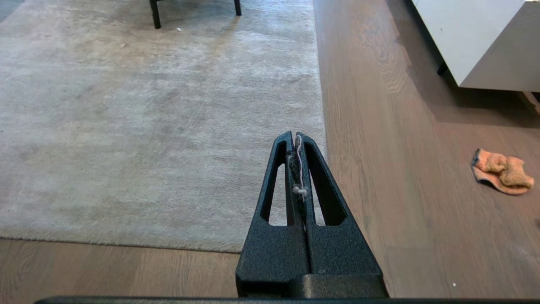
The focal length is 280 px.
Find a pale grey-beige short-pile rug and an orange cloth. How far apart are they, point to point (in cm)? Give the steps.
Pale grey-beige short-pile rug: at (147, 111), depth: about 98.3 cm
Orange cloth: at (498, 169), depth: about 88.0 cm
Gap in the image plane: about 119.2 cm
Depth gap = 98.3 - 88.0 = 10.3 cm
Distance = sqrt(gap in the image plane^2 + depth gap^2) = sqrt(119.2^2 + 10.3^2) = 119.6 cm
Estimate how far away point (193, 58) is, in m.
1.168
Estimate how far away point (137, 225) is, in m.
0.746
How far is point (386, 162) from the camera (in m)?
0.912
